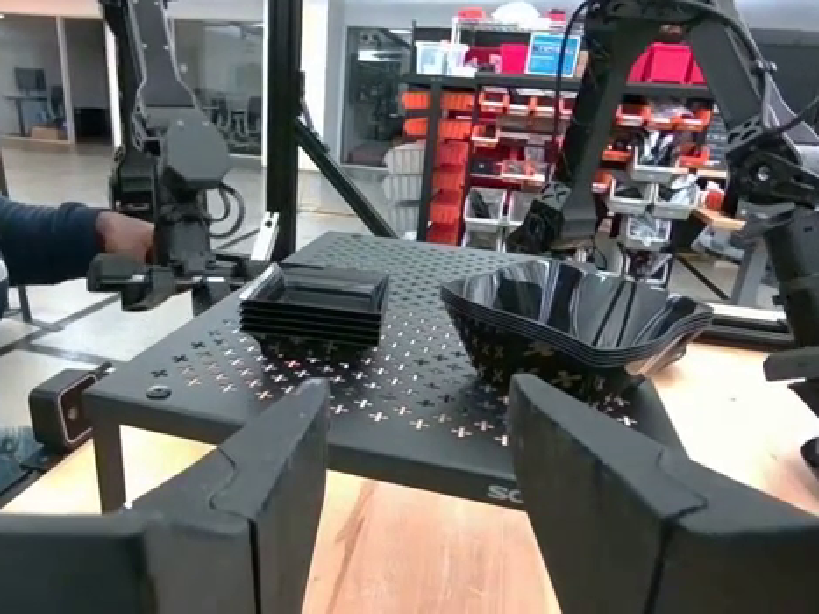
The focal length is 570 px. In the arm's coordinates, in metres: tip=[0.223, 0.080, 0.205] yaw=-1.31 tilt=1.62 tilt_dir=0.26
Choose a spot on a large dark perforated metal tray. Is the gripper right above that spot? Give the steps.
Large dark perforated metal tray: pixel (409, 395)
Spot straight below the gripper: below the image
Gap right in the image ≈ 0.012 m
Gap up in the image ≈ 0.116 m
Image right, in the arm's axes = (cos(yaw), sin(yaw)) = (cos(-1.31), sin(-1.31)) = (0.258, -0.966)
Image up, in the arm's axes = (-sin(yaw), cos(yaw)) = (0.966, 0.258)
Move = gap right * image right + gap up * image up = 0.012 * (0.258, -0.966) + 0.116 * (0.966, 0.258) = (0.115, 0.018) m
New position = tip + move = (0.223, 0.080) + (0.115, 0.018) = (0.338, 0.098) m
Length of the move = sqrt(0.115^2 + 0.018^2) = 0.116 m
Lined up (within 0.02 m)? 0.116 >= 0.02, so no
